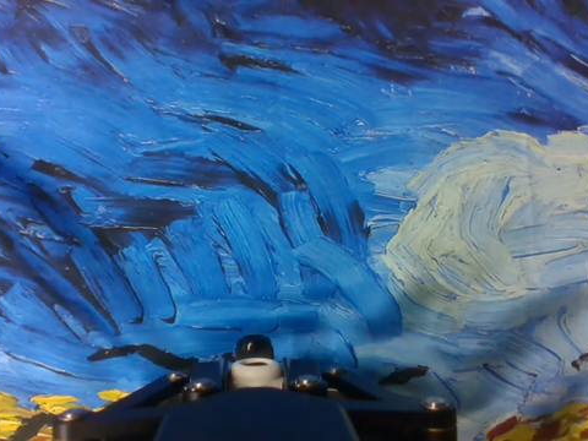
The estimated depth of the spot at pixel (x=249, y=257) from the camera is 41.1 cm.
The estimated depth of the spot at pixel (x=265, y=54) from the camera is 41.9 cm.
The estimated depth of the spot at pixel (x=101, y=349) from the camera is 39.8 cm.
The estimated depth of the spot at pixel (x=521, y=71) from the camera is 43.9 cm.
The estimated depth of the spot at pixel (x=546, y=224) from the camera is 43.4 cm.
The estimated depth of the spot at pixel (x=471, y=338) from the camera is 42.2 cm.
